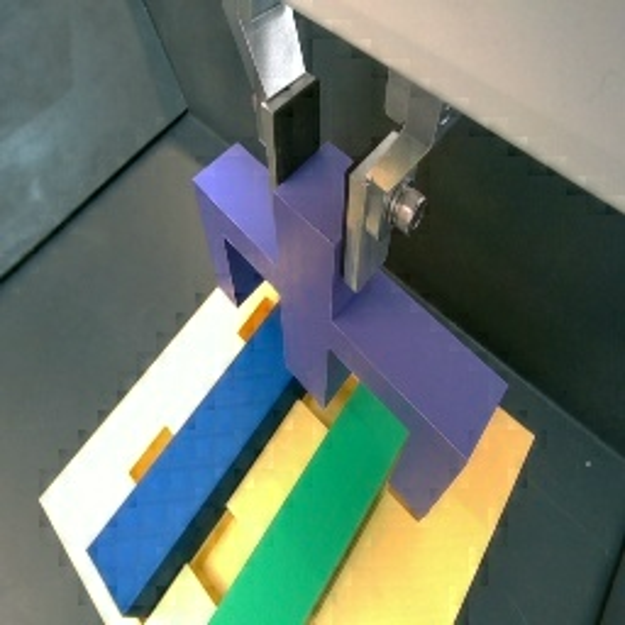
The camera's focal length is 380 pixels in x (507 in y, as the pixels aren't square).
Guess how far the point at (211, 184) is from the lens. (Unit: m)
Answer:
Maybe 0.200 metres.
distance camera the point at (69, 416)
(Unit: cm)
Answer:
About 33.2 centimetres from the camera.
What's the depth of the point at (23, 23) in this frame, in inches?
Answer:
Roughly 16.0 inches from the viewpoint.
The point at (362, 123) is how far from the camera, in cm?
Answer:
It's roughly 30.2 centimetres from the lens.
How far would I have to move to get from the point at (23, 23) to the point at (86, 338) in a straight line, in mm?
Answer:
approx 273 millimetres
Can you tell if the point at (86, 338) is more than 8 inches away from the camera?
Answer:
yep
